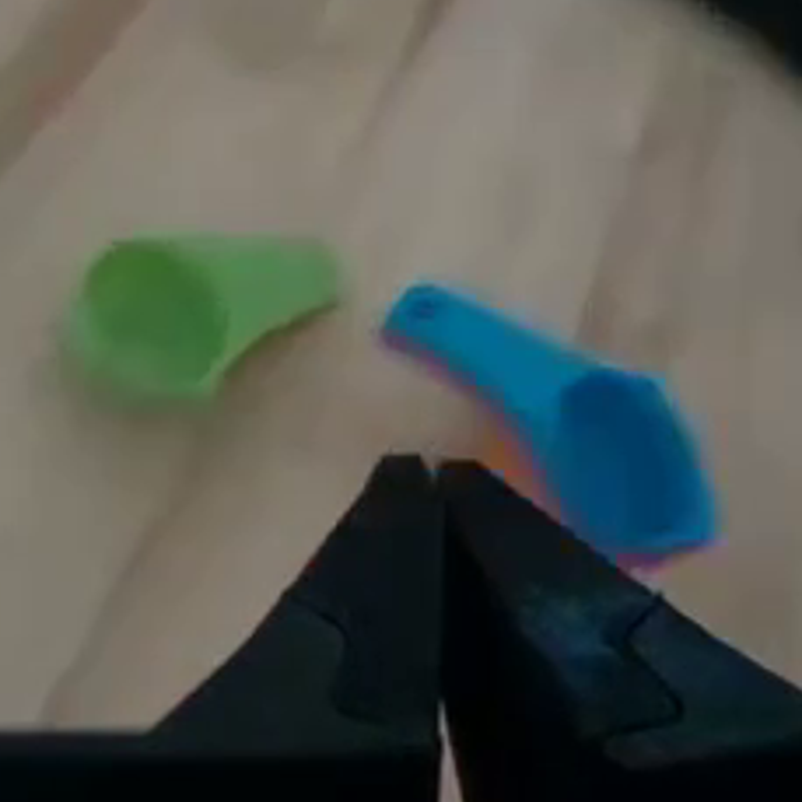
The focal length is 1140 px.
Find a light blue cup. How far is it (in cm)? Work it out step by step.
Pixel: (565, 418)
Edge pixels: (453, 289), (700, 547)
Size in pixels = √((700 − 453)² + (547 − 289)²) = 357 px
Physical size ≈ 13.5 cm
Depth = focal length × physical size ÷ size in pixels = 1140 × 13.5 ÷ 357 = 43.1 cm
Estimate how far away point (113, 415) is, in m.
0.408
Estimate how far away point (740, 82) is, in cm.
69.5
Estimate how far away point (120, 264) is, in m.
0.405
